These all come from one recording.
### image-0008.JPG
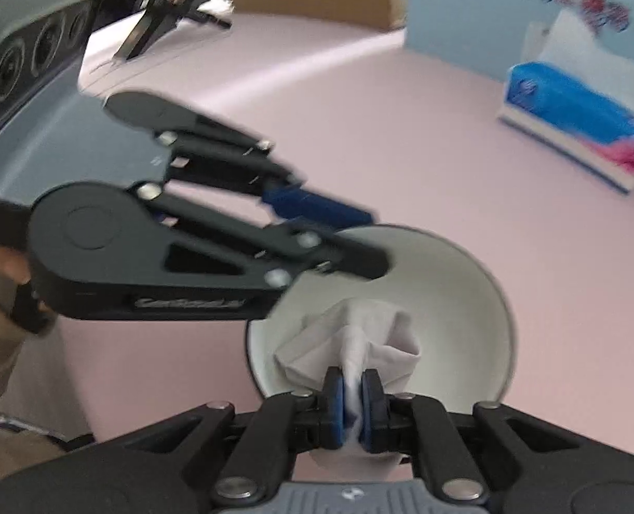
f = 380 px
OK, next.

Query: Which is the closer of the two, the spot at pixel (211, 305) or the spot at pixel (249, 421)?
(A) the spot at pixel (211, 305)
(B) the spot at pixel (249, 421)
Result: B
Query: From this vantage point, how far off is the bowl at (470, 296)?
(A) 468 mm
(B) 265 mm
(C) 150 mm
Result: C
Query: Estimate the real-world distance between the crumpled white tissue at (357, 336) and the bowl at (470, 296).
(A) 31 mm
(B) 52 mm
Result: B
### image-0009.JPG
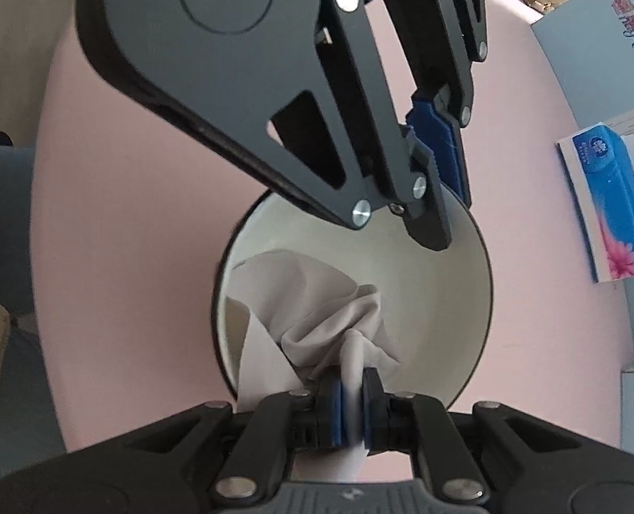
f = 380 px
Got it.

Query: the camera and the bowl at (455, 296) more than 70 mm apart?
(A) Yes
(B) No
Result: A
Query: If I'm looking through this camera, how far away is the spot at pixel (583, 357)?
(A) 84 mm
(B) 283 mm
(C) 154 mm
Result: B
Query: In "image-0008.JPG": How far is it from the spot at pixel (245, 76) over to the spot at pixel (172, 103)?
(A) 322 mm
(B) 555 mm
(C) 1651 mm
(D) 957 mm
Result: A
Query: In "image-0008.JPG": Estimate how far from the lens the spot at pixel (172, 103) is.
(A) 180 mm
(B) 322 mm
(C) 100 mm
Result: A
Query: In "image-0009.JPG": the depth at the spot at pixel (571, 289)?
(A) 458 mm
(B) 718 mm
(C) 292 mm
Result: C
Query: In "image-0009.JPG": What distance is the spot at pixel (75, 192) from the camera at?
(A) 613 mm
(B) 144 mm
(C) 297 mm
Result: B
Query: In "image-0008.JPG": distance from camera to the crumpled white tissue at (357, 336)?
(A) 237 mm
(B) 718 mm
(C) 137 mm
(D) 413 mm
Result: C
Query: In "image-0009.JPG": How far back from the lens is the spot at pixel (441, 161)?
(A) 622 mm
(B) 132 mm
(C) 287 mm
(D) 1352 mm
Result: B
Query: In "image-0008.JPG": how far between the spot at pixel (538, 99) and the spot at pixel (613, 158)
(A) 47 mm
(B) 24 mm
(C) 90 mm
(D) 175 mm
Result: C
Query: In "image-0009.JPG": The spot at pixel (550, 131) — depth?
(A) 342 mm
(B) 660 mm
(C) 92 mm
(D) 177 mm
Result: A
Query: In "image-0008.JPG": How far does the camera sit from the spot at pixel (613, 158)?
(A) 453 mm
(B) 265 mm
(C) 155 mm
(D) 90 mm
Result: B
